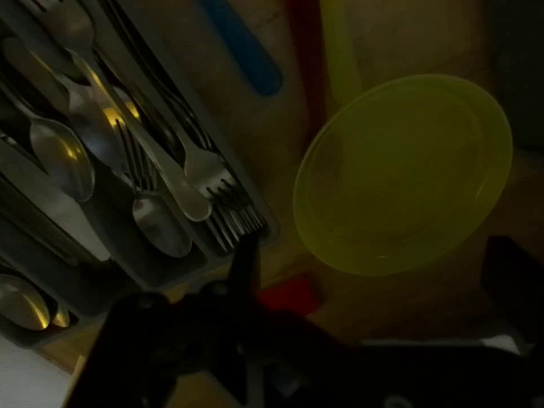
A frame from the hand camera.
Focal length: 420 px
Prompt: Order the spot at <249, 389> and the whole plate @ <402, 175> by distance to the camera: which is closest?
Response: spot at <249, 389>

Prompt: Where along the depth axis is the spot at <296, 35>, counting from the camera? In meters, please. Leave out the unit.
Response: 0.282

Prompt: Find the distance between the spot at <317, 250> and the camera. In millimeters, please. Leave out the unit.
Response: 353

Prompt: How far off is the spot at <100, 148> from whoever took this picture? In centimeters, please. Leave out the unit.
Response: 29.6

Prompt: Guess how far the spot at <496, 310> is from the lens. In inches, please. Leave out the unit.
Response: 18.0

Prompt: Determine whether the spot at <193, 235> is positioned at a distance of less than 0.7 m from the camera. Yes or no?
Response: Yes

